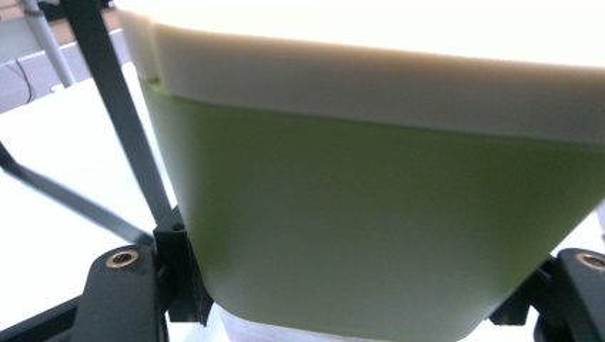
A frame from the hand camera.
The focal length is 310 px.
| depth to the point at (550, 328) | 7 cm. |
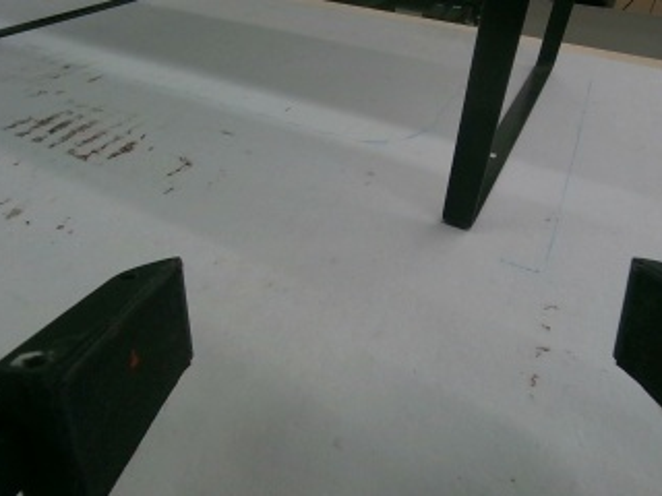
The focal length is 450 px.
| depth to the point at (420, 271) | 15 cm. |
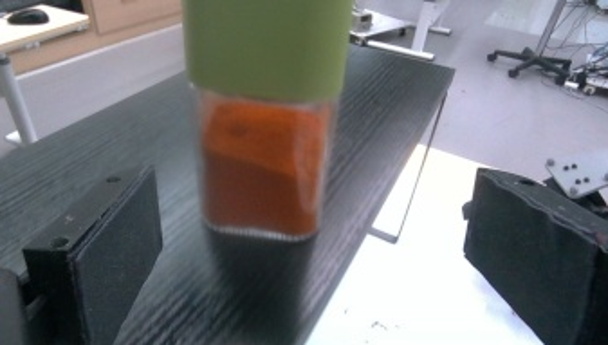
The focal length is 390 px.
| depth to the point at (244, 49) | 13 cm. |
